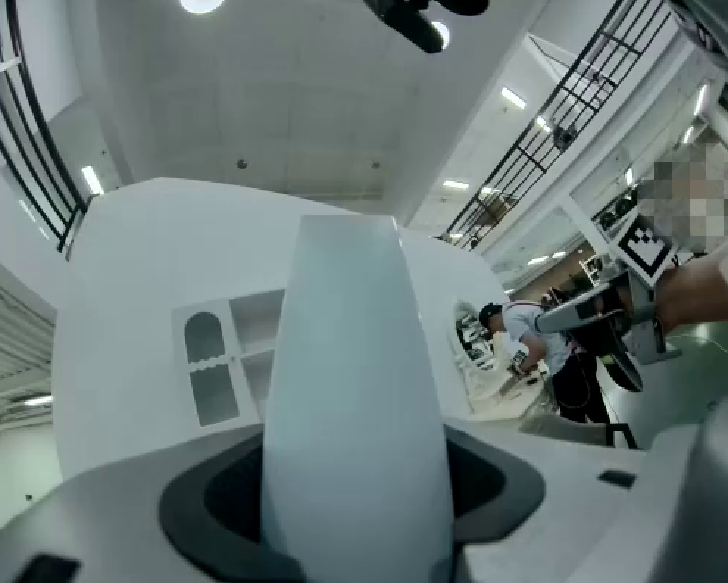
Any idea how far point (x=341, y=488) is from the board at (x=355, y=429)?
~0.9 inches

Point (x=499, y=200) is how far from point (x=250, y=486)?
~185.4 inches

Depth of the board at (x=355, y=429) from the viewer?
~3.1 inches

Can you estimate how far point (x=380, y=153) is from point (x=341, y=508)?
~168.1 inches

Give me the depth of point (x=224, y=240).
~56.8 inches

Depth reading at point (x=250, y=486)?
~2.5 inches

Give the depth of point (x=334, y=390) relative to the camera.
~3.5 inches

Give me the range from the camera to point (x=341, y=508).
~2.3 inches

